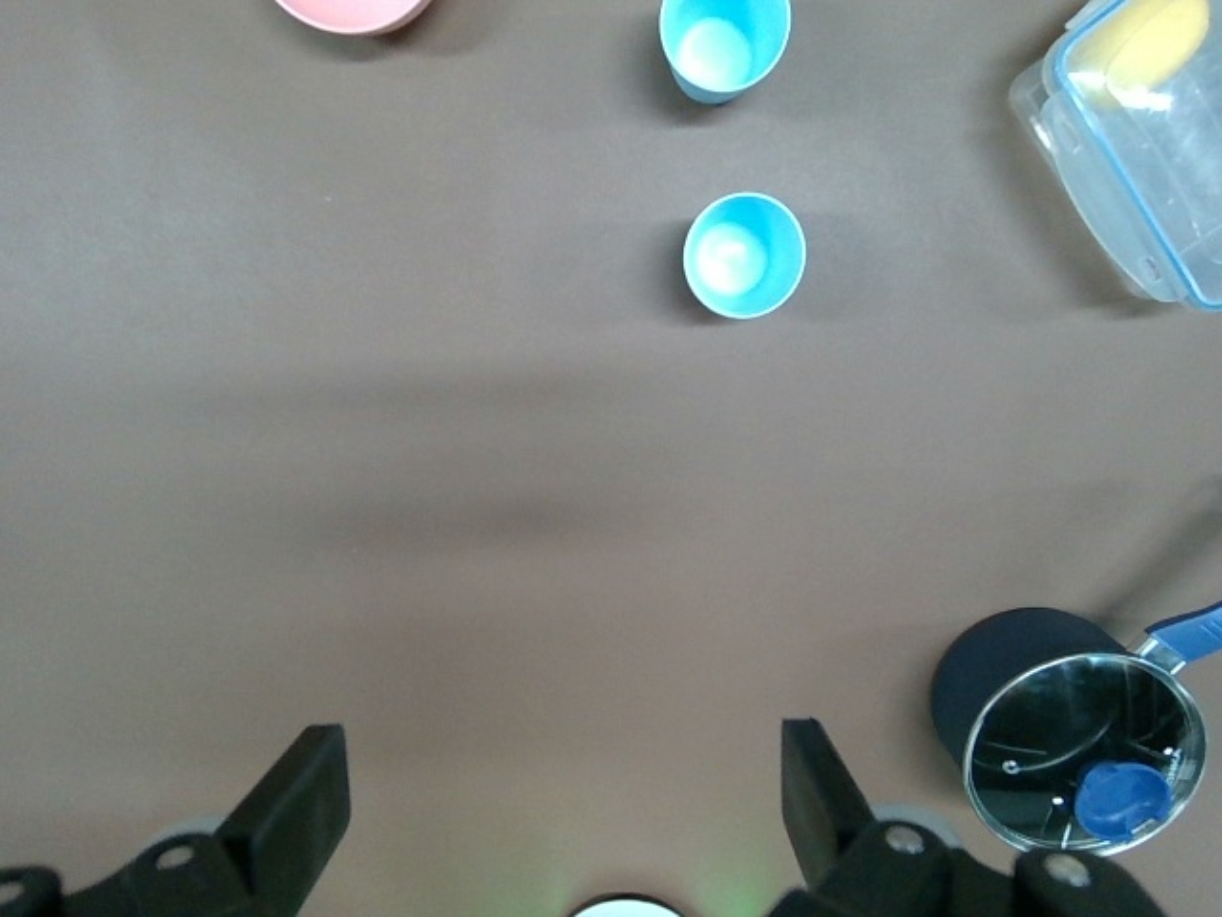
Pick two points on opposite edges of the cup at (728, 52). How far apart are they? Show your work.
Real size ≈ 7.9 cm
Edge pixels: (665, 52), (781, 52)
Size in the image = 781 - 665 = 116 px
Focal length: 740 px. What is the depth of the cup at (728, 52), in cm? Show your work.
Depth = focal length * real size / size in the image = 740 * 7.9 / 116 = 50.4 cm
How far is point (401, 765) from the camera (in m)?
0.664
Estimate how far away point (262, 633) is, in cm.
63.8
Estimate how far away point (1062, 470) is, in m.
0.572
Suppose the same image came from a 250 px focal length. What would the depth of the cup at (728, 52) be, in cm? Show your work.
Depth = focal length * real size / size in the image = 250 * 7.9 / 116 = 17.0 cm
